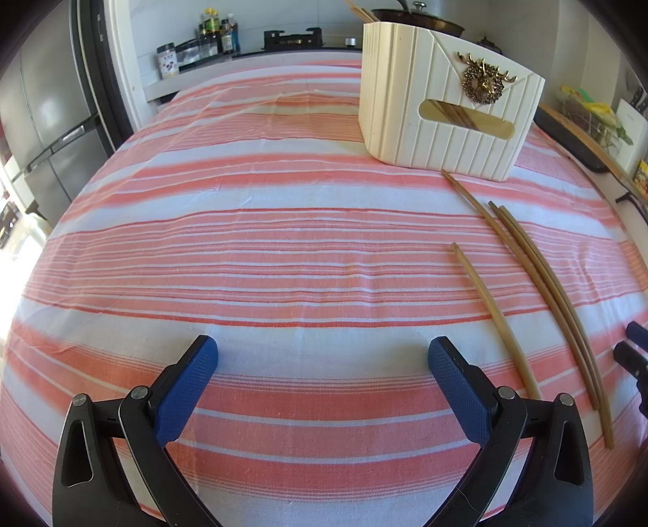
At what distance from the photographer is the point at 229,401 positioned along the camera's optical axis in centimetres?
9.4

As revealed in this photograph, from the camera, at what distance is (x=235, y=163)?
0.653 ft

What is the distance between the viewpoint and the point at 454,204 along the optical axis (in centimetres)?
16.8

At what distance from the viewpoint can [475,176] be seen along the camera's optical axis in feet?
0.64

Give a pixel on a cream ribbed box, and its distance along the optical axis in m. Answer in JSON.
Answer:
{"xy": [446, 110], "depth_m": 0.151}

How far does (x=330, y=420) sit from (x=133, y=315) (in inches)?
4.87

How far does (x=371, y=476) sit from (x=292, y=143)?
0.828 feet

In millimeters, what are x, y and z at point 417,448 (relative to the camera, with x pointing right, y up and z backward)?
(41, -77, -81)

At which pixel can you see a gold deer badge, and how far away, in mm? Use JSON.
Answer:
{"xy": [484, 83], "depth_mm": 119}

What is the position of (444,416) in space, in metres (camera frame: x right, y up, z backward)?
(0.055, -0.066, -0.088)

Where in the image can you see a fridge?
(45, 122)

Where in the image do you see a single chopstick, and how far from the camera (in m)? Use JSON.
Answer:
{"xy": [496, 320], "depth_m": 0.111}

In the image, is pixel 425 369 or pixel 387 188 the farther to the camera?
pixel 387 188

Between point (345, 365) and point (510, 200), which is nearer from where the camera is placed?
point (345, 365)

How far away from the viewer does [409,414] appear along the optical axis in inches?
3.57

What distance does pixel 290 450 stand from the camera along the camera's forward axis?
0.272ft

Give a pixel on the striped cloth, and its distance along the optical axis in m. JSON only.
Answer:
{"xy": [259, 251], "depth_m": 0.142}

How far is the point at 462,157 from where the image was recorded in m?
0.18

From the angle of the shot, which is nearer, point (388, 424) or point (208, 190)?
point (388, 424)

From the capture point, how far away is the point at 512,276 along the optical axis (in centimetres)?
13.0

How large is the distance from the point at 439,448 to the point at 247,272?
0.13 m

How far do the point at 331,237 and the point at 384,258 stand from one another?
0.109 ft
